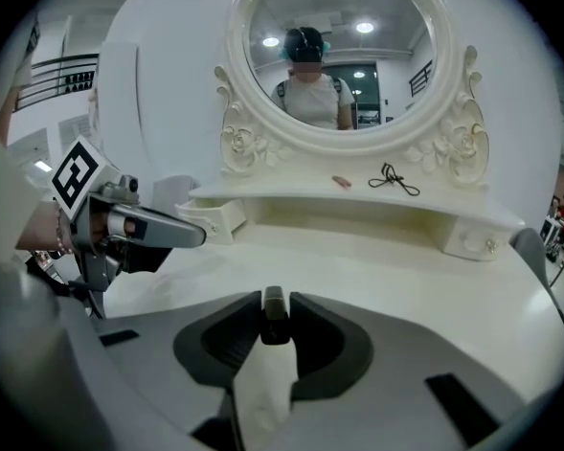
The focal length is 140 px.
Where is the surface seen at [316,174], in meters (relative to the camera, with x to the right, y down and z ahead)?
(0.078, -0.114, 0.308)

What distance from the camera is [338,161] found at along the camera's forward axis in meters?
0.274

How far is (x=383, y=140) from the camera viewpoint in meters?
0.212

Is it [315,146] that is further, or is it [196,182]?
[196,182]

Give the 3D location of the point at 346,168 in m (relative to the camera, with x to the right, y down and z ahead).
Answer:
(0.134, -0.119, 0.274)

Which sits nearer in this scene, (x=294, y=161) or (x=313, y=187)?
(x=313, y=187)

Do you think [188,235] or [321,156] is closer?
[188,235]

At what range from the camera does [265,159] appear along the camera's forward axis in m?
0.338

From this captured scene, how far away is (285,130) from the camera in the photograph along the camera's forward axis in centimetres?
27.5

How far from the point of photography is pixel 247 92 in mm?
253

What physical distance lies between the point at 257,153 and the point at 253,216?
0.538 feet

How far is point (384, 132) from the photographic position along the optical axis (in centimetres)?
20.6

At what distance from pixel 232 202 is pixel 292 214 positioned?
0.146 m

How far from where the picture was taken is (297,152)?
302mm

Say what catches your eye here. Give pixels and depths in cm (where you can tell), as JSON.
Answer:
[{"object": "stick", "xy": [274, 318]}, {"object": "drawer", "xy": [209, 215], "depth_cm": 24.1}]

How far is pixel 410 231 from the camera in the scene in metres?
0.236

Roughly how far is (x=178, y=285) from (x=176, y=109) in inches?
26.29

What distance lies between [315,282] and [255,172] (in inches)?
12.13
